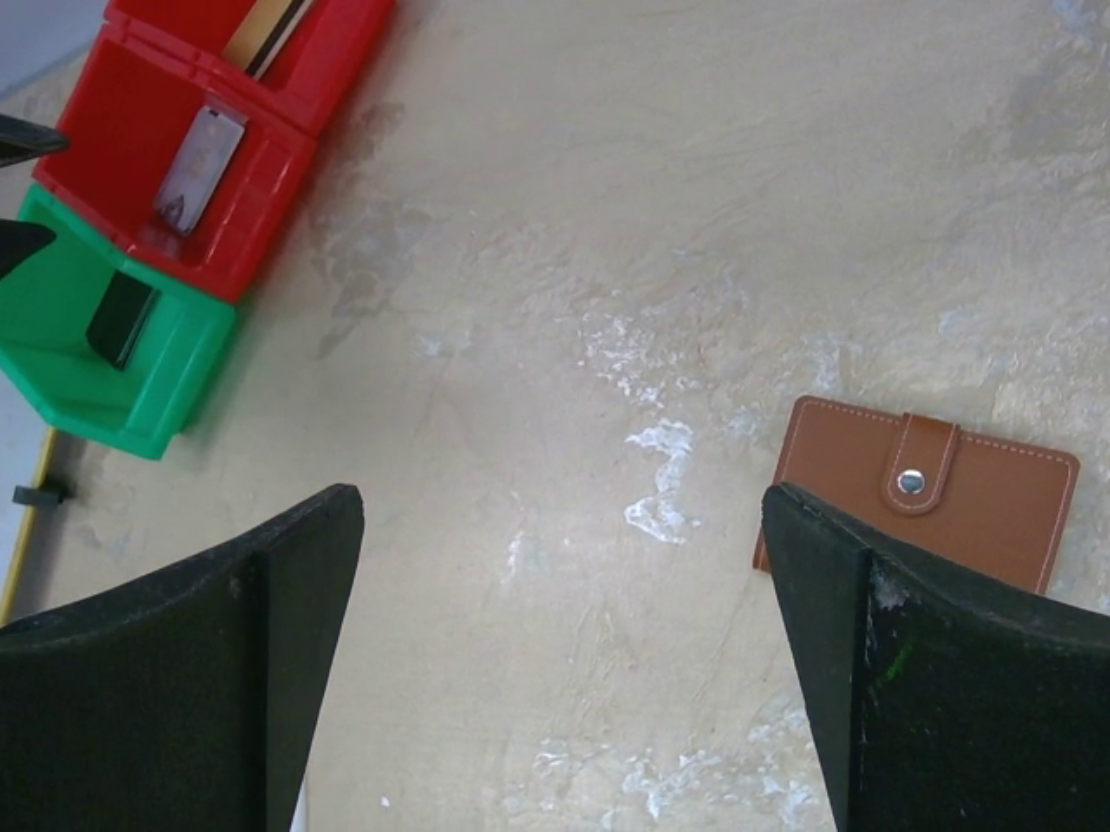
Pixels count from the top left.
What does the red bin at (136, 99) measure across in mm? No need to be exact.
120 mm

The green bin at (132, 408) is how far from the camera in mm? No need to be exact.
490 mm

